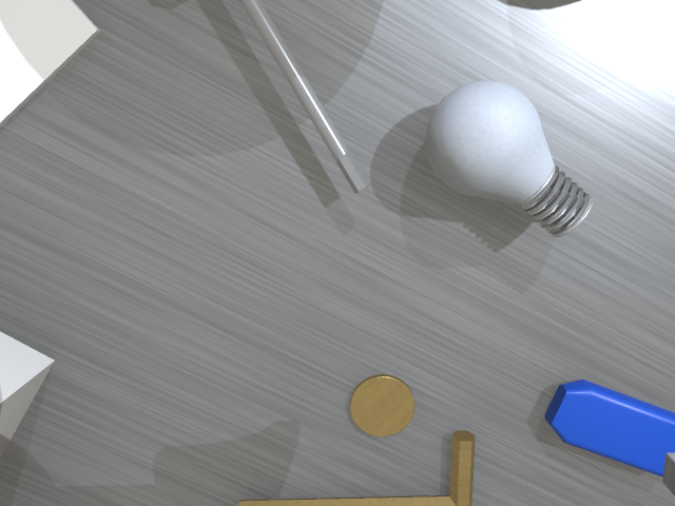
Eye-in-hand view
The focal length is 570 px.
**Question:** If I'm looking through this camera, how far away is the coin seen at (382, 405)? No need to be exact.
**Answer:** 17 cm

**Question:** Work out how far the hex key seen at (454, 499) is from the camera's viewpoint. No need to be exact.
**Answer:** 17 cm

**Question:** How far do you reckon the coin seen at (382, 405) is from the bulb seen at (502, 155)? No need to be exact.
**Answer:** 8 cm

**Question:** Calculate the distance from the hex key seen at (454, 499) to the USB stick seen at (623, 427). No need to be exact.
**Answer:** 5 cm

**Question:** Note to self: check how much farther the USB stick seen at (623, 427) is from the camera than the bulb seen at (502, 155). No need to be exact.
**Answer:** 3 cm

